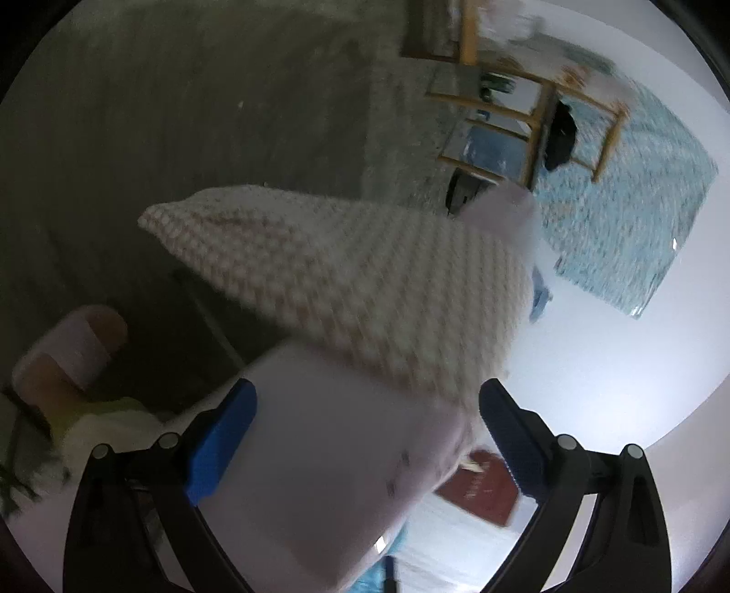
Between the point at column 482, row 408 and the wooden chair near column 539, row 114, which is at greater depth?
The farther one is the wooden chair near column 539, row 114.
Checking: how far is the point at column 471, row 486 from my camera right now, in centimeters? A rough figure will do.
It's about 242 centimeters away.
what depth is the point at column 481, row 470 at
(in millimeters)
It's roughly 2541 millimeters from the lens.
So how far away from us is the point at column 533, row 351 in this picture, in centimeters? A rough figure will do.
Roughly 177 centimeters.
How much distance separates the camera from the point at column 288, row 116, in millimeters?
It's 359 millimeters away.
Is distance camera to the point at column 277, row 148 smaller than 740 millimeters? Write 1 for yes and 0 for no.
1
